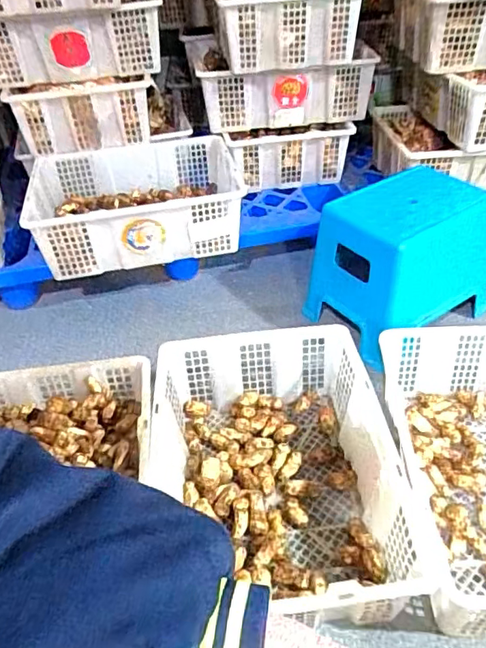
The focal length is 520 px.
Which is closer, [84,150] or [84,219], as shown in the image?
[84,219]

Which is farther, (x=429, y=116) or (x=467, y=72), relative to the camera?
(x=429, y=116)

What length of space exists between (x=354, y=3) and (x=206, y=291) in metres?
0.76

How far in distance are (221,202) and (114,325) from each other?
40.8 cm

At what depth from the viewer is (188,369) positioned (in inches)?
39.08

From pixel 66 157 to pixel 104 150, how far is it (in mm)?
95

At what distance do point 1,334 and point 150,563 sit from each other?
44.71 inches

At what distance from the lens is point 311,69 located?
125.1 centimetres

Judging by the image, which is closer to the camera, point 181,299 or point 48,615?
point 48,615

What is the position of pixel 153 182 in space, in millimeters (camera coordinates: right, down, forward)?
(-237, -373, 1359)

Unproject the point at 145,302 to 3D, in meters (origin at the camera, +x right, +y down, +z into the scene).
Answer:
(-0.244, -0.055, 1.312)

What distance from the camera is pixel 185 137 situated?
1343mm

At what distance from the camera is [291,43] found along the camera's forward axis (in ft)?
3.95

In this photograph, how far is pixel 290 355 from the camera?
3.250ft

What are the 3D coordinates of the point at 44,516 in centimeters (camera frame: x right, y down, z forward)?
(-10.4, 10.0, 28.2)

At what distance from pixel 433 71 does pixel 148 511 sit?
1.22 metres

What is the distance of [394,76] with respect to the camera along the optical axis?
5.766 feet

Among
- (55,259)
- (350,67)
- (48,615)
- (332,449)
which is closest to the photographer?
(48,615)

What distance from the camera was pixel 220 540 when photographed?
0.967 feet

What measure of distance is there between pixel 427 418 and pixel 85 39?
1.09 metres

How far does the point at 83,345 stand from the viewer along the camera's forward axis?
1.25 metres

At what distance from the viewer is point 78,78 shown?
1.22 meters

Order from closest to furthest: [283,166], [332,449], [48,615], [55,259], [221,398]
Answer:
[48,615]
[332,449]
[221,398]
[55,259]
[283,166]
